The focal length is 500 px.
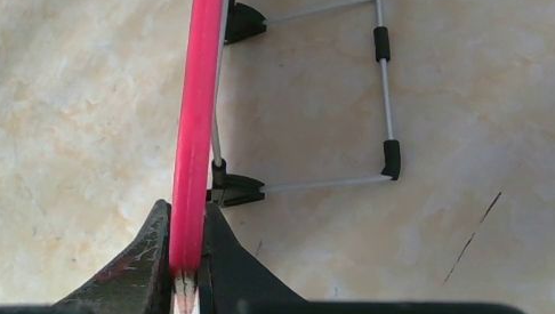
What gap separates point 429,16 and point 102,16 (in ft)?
1.227

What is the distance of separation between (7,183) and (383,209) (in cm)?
43.9

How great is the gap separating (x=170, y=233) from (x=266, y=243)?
0.902ft

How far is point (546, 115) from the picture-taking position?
0.322 m

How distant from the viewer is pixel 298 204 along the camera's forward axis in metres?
0.376

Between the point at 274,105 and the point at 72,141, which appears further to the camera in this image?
the point at 72,141

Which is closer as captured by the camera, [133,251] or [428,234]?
[133,251]

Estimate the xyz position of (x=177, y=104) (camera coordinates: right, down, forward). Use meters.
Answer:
(-0.096, -0.050, 0.462)

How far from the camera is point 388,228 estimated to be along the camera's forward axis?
1.121ft

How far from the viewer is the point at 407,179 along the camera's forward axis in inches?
13.63

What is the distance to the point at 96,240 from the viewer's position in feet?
1.492

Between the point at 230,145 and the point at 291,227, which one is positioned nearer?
the point at 291,227

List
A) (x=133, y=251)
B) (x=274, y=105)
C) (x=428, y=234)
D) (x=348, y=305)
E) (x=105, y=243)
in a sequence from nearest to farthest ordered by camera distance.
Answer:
(x=348, y=305) < (x=133, y=251) < (x=428, y=234) < (x=274, y=105) < (x=105, y=243)

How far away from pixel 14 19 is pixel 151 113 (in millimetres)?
353

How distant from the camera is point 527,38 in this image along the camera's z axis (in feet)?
1.116

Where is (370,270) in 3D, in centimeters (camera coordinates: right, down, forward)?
(5.9, 7.4, 33.8)

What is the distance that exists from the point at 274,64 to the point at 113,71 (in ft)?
0.658

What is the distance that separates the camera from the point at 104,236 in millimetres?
451

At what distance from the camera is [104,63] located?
53.0cm

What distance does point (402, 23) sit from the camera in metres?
0.383

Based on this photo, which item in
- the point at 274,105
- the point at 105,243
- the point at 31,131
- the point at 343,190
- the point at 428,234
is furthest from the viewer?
the point at 31,131

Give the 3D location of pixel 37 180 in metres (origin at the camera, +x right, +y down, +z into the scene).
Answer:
(-0.270, 0.027, 0.523)

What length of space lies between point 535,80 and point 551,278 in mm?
120
